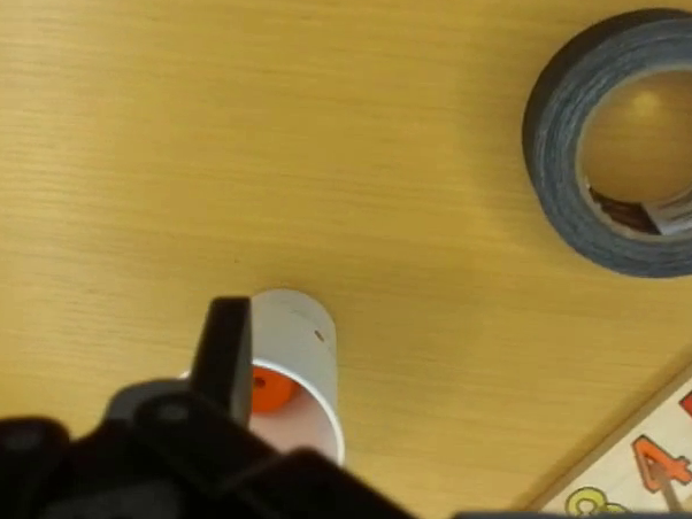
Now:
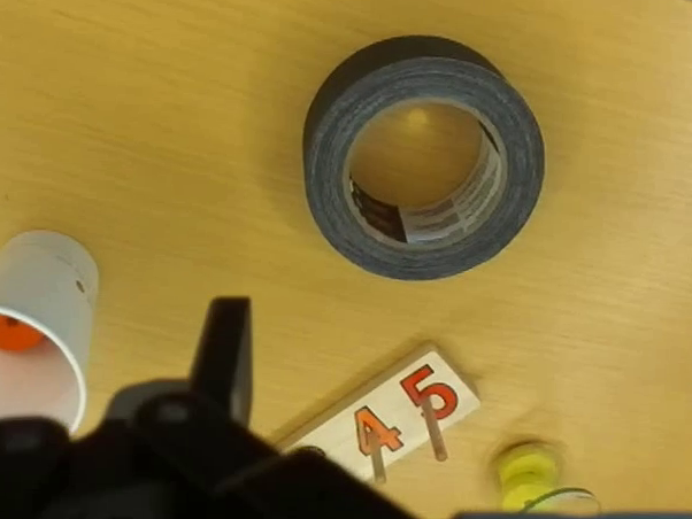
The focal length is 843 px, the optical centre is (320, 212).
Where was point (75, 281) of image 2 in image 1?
[314, 333]
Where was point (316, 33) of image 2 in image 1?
[519, 34]
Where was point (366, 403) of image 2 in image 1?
[643, 432]
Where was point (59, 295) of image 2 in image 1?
[303, 346]
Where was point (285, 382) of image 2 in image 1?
[553, 420]
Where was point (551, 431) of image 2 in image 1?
out of view
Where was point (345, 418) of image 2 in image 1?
[621, 452]
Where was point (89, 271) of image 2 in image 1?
[326, 324]
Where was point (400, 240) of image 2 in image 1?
[654, 233]
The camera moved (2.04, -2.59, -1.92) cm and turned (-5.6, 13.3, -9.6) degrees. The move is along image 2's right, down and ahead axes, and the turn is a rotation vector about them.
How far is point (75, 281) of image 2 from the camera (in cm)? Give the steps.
Match in image 1: (314, 333)
Lens distortion: small
Corrected for the turn = (314, 333) rotated by (5.6, -13.3, 9.6) degrees = (102, 233)
Parallax in y = 233 - 281 = -48 px
Pixels from centre = 233 - 212 = 21 px
Depth = (focal length · move down - pixels from centre · move ahead) / parallax = (843 · (-2.59) - 21 · (-1.92)) / (-48) = (-2183.37 - (-40.32)) / (-48) = -2143.05 / (-48) = 44.6 cm
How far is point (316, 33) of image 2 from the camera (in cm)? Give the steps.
Match in image 1: (519, 34)
Lens distortion: small
Corrected for the turn = (519, 34) rotated by (5.6, -13.3, 9.6) degrees = (356, -28)
Parallax in y = -28 - 33 = -61 px
Pixels from centre = -28 - 212 = -240 px
Depth = (focal length · move down - pixels from centre · move ahead) / parallax = (843 · (-2.59) - (-240) · (-1.92)) / (-61) = (-2183.37 - 460.8) / (-61) = -2644.17 / (-61) = 43.3 cm
